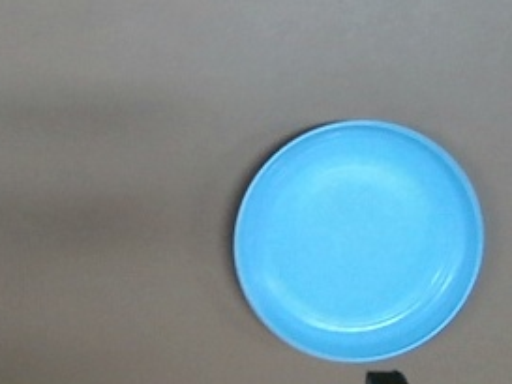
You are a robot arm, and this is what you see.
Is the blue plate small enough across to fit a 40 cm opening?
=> Yes
